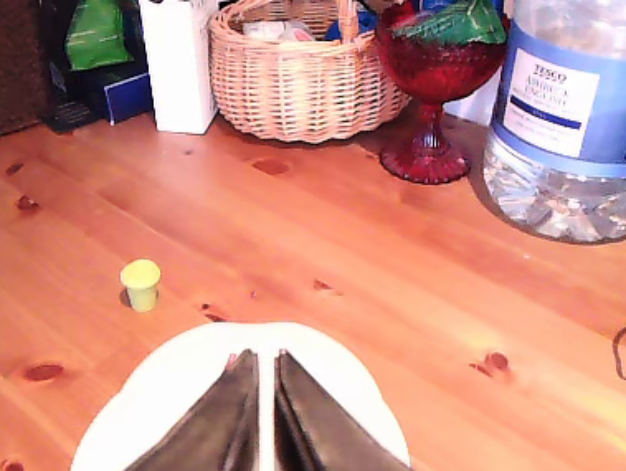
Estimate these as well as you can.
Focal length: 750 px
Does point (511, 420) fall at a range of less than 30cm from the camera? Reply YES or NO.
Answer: NO
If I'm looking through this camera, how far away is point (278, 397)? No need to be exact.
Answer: 11cm
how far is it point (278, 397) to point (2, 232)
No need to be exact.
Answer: 62cm
